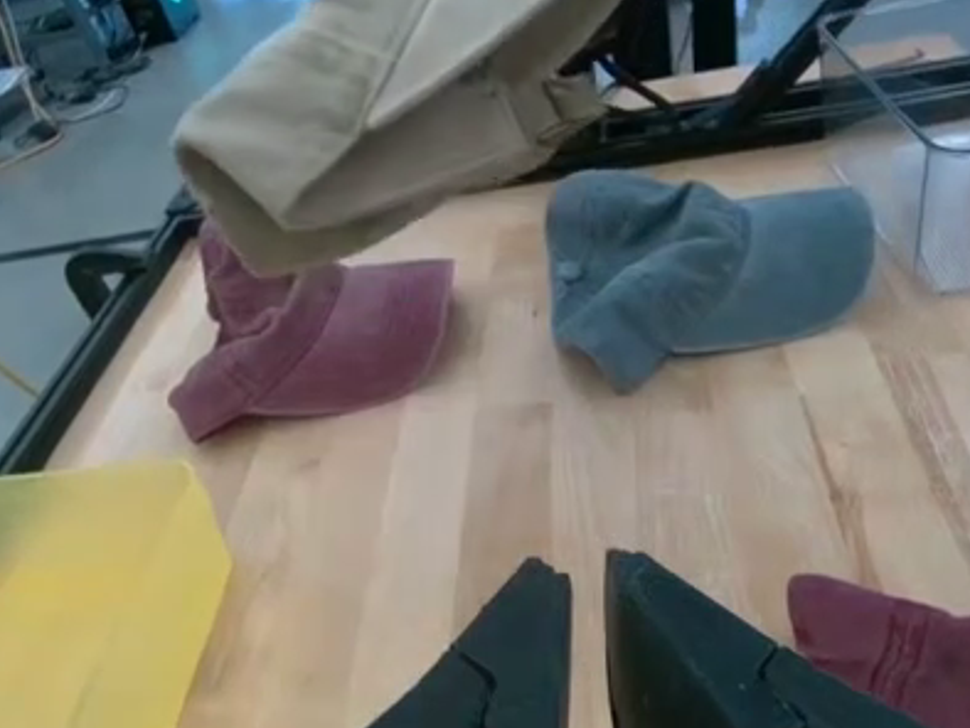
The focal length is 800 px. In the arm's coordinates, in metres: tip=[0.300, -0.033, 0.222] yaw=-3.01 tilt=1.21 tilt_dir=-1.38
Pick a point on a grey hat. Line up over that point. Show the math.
Grey hat: pixel (697, 274)
Going straight down, the gripper lands: below the image
Gap right in the image ≈ 0.080 m
Gap up in the image ≈ 0.352 m
Image right, in the arm's axes = (cos(yaw), sin(yaw)) = (cos(-3.01), sin(-3.01)) = (-0.991, -0.131)
Image up, in the arm's axes = (-sin(yaw), cos(yaw)) = (0.131, -0.991)
Move = gap right × image right + gap up × image up = 0.080 × (-0.991, -0.131) + 0.352 × (0.131, -0.991) = (-0.033, -0.359) m
Goal = tip + move = (0.300, -0.033) + (-0.033, -0.359) = (0.267, -0.392) m
Distance to move = √((-0.033)² + (-0.359)²) = 0.361 m
Lined up before moving (within 0.02 m)? 0.361 ≥ 0.02, so no
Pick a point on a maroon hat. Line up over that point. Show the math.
Maroon hat: pixel (331, 330)
Going straight down, the gripper lands: below the image
Gap right in the image ≈ -0.149 m
Gap up in the image ≈ 0.357 m
Image right, in the arm's axes = (cos(yaw), sin(yaw)) = (cos(-3.01), sin(-3.01)) = (-0.991, -0.131)
Image up, in the arm's axes = (-sin(yaw), cos(yaw)) = (0.131, -0.991)
Move = gap right × image right + gap up × image up = -0.149 × (-0.991, -0.131) + 0.357 × (0.131, -0.991) = (0.194, -0.334) m
Goal = tip + move = (0.300, -0.033) + (0.194, -0.334) = (0.494, -0.367) m
Distance to move = √(0.194² + (-0.334)²) = 0.386 m
Lined up before moving (within 0.02 m)? 0.386 ≥ 0.02, so no
